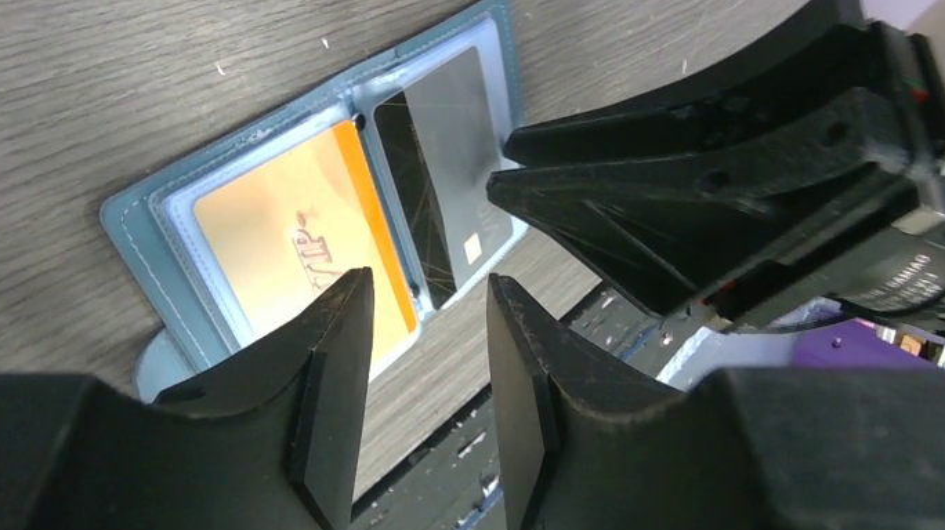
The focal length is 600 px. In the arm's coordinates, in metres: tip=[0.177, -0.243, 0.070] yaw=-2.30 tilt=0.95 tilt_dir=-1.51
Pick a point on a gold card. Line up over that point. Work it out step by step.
Gold card: at (293, 222)
Spot straight below the gripper: (315, 241)
Offset right in the image ≈ -0.008 m
Offset up in the image ≈ 0.008 m
Image right, in the arm's axes = (cos(yaw), sin(yaw)) = (cos(-2.30), sin(-2.30)) = (-0.666, -0.746)
Image up, in the arm's axes = (-sin(yaw), cos(yaw)) = (0.746, -0.666)
Move = offset right * image right + offset up * image up = -0.008 * (-0.666, -0.746) + 0.008 * (0.746, -0.666) = (0.011, 0.001) m
Goal = tip + move = (0.177, -0.243) + (0.011, 0.001) = (0.188, -0.242) m
Length of the move = sqrt(0.011^2 + 0.001^2) = 0.011 m
Lined up to begin with (within 0.02 m)? 0.011 < 0.02, so yes
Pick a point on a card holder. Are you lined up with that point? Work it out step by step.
Card holder: at (341, 187)
Spot straight below the gripper: (315, 241)
Offset right in the image ≈ 0.010 m
Offset up in the image ≈ 0.016 m
Image right, in the arm's axes = (cos(yaw), sin(yaw)) = (cos(-2.30), sin(-2.30)) = (-0.666, -0.746)
Image up, in the arm's axes = (-sin(yaw), cos(yaw)) = (0.746, -0.666)
Move = offset right * image right + offset up * image up = 0.010 * (-0.666, -0.746) + 0.016 * (0.746, -0.666) = (0.005, -0.018) m
Goal = tip + move = (0.177, -0.243) + (0.005, -0.018) = (0.182, -0.261) m
Length of the move = sqrt(0.005^2 + (-0.018)^2) = 0.019 m
Lined up (within 0.02 m)? 0.019 < 0.02, so yes
